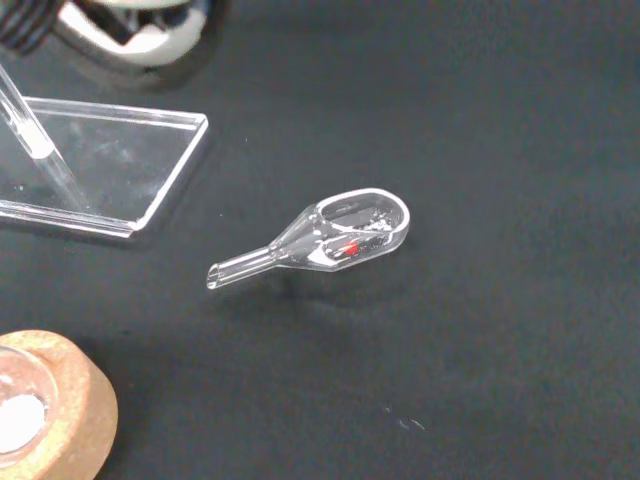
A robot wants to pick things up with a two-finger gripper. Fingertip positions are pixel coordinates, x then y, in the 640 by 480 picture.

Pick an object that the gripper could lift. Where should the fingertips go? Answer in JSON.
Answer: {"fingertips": [[297, 204], [319, 297]]}

